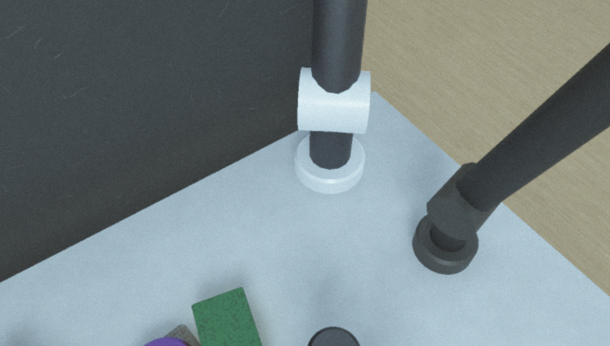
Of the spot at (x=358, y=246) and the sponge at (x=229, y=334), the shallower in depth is the sponge at (x=229, y=334).
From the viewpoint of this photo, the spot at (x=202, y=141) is 79.3 centimetres away.
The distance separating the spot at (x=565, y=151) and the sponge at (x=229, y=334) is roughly 39.8 centimetres.
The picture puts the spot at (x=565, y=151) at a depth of 38.9 centimetres.
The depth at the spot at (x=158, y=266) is 62.4 centimetres.
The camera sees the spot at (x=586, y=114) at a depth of 34.9 centimetres.
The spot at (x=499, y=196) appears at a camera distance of 47.4 centimetres.
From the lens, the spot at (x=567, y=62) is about 203.0 centimetres away.
